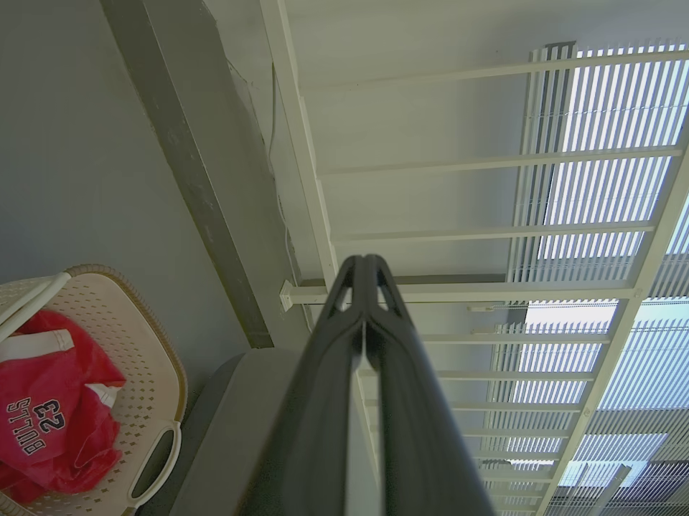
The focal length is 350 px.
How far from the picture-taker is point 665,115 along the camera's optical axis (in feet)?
2.50

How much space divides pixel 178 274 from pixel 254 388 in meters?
0.28

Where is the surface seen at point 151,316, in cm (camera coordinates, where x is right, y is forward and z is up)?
(-25.5, 46.7, -7.7)

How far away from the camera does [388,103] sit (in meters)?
0.95

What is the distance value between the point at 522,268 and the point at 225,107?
36.83 inches

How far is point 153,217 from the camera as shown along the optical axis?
0.67 metres

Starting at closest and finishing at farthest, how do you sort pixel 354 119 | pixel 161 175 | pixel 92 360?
pixel 92 360, pixel 161 175, pixel 354 119

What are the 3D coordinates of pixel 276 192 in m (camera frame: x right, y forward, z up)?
(-0.210, 1.090, 0.205)

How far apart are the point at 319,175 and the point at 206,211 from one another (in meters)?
0.27

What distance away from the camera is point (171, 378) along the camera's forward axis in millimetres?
529

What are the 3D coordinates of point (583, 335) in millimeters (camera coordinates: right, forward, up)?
(766, 1101, -247)

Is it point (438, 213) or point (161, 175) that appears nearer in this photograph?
point (161, 175)

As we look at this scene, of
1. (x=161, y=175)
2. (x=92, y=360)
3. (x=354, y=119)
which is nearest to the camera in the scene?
(x=92, y=360)

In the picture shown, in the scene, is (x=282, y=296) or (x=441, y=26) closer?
(x=441, y=26)

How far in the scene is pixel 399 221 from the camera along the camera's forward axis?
1.14 metres

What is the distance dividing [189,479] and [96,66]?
691 mm

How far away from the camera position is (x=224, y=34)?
803mm

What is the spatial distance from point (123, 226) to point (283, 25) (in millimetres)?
481

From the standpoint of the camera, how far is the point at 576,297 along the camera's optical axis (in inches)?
38.26

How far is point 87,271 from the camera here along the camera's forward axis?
1.246 ft

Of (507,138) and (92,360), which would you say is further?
(507,138)

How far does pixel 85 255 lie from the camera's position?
531 mm

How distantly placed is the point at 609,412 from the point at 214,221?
176.5 centimetres
